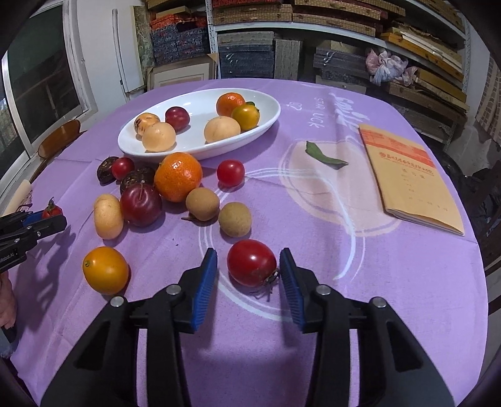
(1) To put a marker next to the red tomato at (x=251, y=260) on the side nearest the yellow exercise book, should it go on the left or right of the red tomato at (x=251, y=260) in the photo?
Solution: right
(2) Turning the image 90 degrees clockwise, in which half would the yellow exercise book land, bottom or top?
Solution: bottom
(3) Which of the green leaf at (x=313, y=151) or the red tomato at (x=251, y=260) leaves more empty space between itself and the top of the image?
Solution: the red tomato
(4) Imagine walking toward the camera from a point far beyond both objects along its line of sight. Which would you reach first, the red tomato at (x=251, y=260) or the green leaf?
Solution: the green leaf
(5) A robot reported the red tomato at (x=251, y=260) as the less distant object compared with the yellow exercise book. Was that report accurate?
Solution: yes
